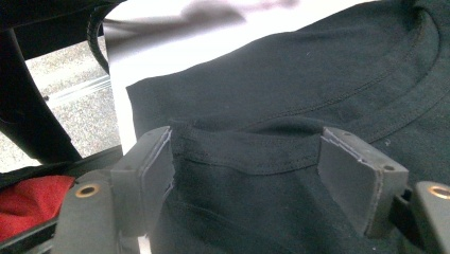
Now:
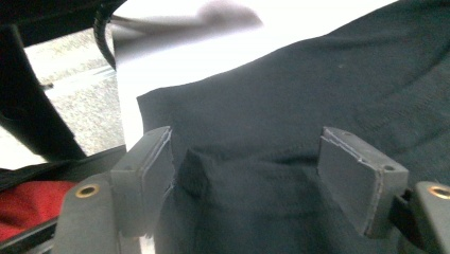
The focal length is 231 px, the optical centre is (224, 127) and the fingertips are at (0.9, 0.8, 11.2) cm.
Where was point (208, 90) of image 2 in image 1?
[191, 78]
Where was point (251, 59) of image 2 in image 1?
[228, 51]
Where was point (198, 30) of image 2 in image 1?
[183, 28]
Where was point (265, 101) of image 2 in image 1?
[244, 85]
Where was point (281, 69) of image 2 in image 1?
[256, 57]
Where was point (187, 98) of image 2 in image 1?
[172, 85]
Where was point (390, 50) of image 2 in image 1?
[349, 41]
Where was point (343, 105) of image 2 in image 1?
[312, 84]
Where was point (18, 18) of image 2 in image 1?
[17, 21]
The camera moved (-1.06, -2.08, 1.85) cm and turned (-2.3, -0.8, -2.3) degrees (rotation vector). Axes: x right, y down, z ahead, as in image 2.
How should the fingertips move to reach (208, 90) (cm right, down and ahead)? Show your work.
Same point in image 1: (191, 78)
Lens distortion: small
Corrected for the turn = (191, 78) rotated by (2.3, 0.8, 2.3) degrees = (196, 67)
Parallax in y = 67 − 90 = -23 px
Pixels from centre = 67 − 127 = -60 px
Depth = (focal length × move down − pixels from centre × move ahead) / parallax = (231 × (-2.08) − (-60) × 1.85) / (-23) = (-480.48 − (-111)) / (-23) = -369.48 / (-23) = 16.1 cm
Right of the camera = (x − centre x) × depth / focal length = (208 − 224) × 16.1 / 231 = -1.1 cm
Down from the camera = (y − centre y) × depth / focal length = (90 − 127) × 16.1 / 231 = -2.6 cm
From the fingertips = (right, down, depth) − fingertips = (-1.1, -2.6, 16.1) − (0.9, 0.8, 11.2) = (-2.0, -3.4, 4.9) cm
Between the fingers? no
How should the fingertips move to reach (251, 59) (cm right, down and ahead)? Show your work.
Same point in image 1: (228, 51)
Lens distortion: small
Corrected for the turn = (228, 51) rotated by (2.3, 0.8, 2.3) degrees = (235, 41)
Parallax in y = 41 − 59 = -18 px
Pixels from centre = 41 − 127 = -86 px
Depth = (focal length × move down − pixels from centre × move ahead) / parallax = (231 × (-2.08) − (-86) × 1.85) / (-18) = (-480.48 − (-159.1)) / (-18) = -321.38 / (-18) = 17.9 cm
Right of the camera = (x − centre x) × depth / focal length = (251 − 224) × 17.9 / 231 = 2.1 cm
Down from the camera = (y − centre y) × depth / focal length = (59 − 127) × 17.9 / 231 = -5.3 cm
From the fingertips = (right, down, depth) − fingertips = (2.1, -5.3, 17.9) − (0.9, 0.8, 11.2) = (1.2, -6.1, 6.7) cm
Between the fingers? no
